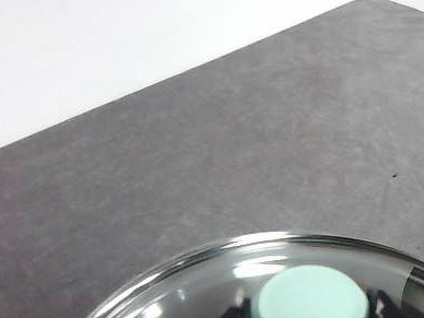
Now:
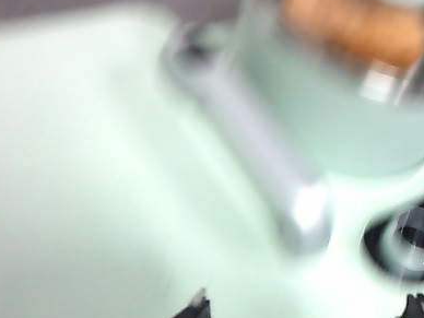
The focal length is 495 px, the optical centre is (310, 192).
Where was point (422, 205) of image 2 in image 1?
out of view
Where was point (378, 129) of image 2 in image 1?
out of view
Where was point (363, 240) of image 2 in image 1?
out of view
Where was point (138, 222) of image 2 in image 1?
out of view
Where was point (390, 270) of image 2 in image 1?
out of view
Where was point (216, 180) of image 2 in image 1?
out of view
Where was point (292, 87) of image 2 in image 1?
out of view
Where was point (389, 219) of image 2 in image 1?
out of view
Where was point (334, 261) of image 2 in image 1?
out of view
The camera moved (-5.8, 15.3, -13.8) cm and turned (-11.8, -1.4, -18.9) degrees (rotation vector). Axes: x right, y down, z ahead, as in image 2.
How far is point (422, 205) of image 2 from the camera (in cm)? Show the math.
Same point in image 1: out of view, so can't triangulate
Depth ≈ 31.4 cm
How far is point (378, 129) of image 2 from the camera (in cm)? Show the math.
Same point in image 1: out of view, so can't triangulate
Depth ≈ 27.3 cm
